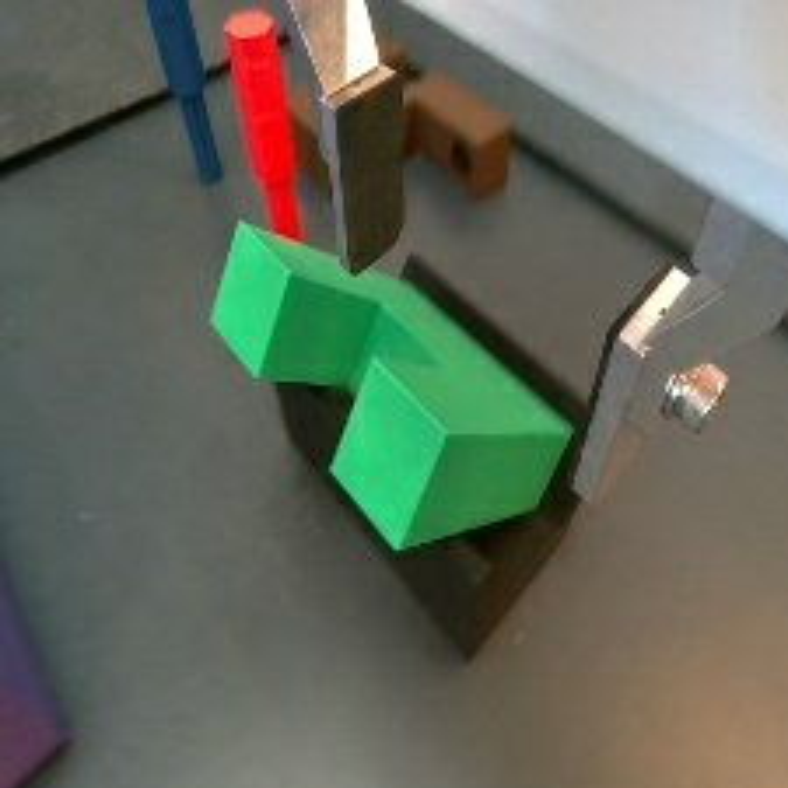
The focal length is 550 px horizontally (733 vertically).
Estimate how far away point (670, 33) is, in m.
0.063
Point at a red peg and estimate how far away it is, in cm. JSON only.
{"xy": [250, 36], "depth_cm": 24.3}
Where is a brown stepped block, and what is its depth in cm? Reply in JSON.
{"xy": [460, 131], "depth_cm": 34.1}
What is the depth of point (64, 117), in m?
0.377
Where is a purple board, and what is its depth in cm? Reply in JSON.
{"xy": [33, 730], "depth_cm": 18.1}
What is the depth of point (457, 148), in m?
0.358
